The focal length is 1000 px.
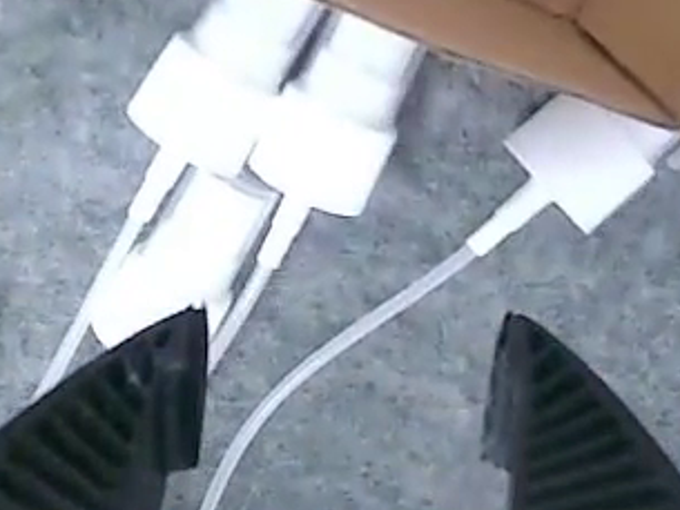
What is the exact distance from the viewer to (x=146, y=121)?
183mm

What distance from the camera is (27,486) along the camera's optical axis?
0.099 meters

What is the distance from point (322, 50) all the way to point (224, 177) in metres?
0.031

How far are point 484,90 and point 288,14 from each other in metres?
0.043

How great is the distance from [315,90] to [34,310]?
79 millimetres

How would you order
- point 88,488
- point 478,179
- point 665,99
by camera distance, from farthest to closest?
point 478,179, point 665,99, point 88,488

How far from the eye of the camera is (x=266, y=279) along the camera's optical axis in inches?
7.89

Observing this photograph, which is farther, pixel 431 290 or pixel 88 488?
pixel 431 290

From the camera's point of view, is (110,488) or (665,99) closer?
(110,488)

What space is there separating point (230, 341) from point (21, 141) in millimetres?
60

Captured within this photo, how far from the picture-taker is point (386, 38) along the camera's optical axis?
0.172m

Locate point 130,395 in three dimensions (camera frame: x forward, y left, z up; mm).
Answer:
(115, 24, -16)

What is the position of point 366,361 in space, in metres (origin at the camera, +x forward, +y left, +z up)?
(0.216, -0.006, -0.023)

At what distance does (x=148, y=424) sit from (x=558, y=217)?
11.3 centimetres

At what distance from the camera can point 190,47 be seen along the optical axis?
0.575ft

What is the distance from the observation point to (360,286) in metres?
0.207

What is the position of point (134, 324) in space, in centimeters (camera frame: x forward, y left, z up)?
(19.7, 4.0, -1.4)

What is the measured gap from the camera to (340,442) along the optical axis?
0.740ft

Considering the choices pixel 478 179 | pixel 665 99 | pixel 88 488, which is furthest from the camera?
pixel 478 179

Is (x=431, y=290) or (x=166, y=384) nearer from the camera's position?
(x=166, y=384)

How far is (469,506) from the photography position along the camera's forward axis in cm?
23.5

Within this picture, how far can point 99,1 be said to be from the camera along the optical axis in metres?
0.179

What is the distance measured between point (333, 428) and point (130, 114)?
0.278 ft
